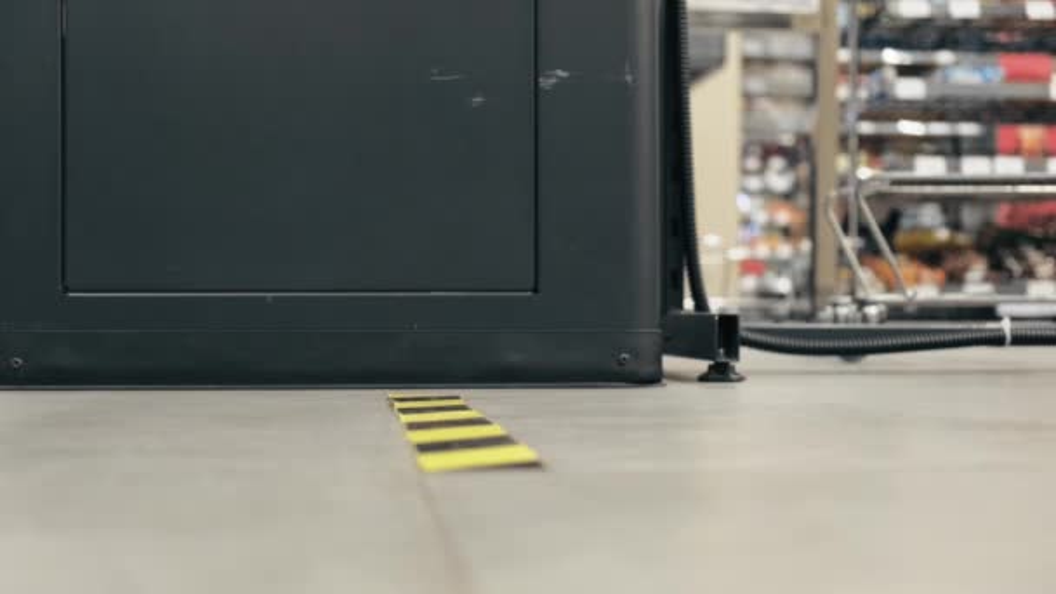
The distance between the lens and the hazard stripe tape is 72.9 centimeters.
